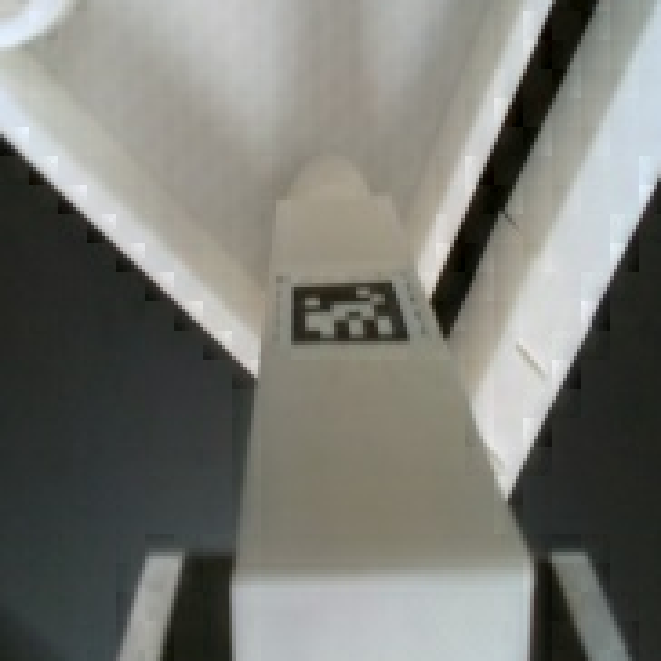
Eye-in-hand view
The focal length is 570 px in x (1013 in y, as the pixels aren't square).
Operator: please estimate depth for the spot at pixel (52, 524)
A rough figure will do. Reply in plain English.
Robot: In camera coordinates, the spot at pixel (52, 524) has a depth of 0.21 m.
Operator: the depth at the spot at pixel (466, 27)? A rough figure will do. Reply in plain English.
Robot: The camera depth at the spot at pixel (466, 27) is 0.18 m.
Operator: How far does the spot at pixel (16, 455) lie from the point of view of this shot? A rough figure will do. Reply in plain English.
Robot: The camera sees the spot at pixel (16, 455) at a depth of 0.20 m.
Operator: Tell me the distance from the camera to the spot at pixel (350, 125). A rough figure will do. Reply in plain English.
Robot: The camera sees the spot at pixel (350, 125) at a depth of 0.18 m.
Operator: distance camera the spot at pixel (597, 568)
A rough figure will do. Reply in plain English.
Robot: The spot at pixel (597, 568) is at a depth of 0.22 m.
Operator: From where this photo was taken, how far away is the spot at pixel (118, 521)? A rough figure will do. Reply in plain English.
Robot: Measured from the camera, the spot at pixel (118, 521) is 0.21 m away.
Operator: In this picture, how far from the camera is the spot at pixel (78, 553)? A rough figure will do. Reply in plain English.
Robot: The spot at pixel (78, 553) lies at roughly 0.21 m from the camera.
